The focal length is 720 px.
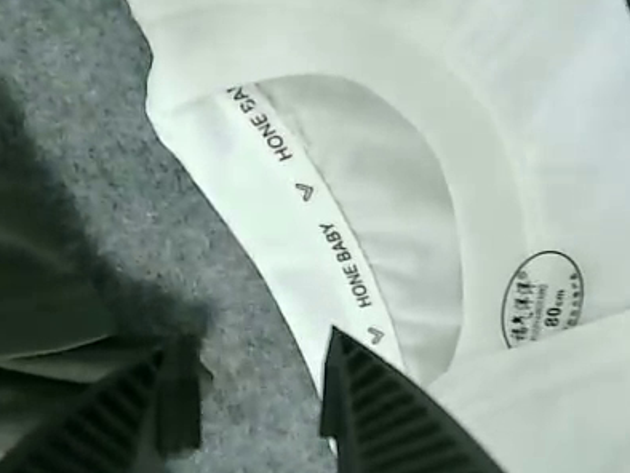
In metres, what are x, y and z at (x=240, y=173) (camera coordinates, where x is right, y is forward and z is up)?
(-0.020, 0.193, 0.017)

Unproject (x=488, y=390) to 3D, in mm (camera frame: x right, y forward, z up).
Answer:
(51, 222, -46)

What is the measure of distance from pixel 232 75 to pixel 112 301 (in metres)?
0.073

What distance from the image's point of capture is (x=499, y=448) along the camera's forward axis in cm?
22.9

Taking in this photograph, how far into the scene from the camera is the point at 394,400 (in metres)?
0.111

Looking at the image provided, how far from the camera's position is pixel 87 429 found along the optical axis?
4.01 inches

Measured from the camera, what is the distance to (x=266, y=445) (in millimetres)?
223

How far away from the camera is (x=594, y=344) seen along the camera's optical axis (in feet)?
0.718

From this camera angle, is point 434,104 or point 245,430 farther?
point 245,430

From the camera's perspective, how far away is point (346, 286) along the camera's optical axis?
0.207 meters

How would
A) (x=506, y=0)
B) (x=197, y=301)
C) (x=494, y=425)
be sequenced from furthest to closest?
1. (x=494, y=425)
2. (x=197, y=301)
3. (x=506, y=0)

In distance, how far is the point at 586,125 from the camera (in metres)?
0.196

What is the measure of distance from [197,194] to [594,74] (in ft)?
0.349

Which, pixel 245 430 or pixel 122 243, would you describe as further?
pixel 245 430

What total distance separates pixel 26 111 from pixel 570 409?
0.179 m

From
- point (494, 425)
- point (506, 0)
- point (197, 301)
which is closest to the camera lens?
point (506, 0)

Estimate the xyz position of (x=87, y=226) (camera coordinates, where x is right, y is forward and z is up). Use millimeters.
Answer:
(-63, 195, 3)

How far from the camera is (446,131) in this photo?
193 millimetres

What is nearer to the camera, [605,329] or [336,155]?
[336,155]

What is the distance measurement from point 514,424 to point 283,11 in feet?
0.457

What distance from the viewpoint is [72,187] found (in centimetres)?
19.2

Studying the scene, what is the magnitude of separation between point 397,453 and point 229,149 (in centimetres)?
11.0

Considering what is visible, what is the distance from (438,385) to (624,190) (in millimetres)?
75
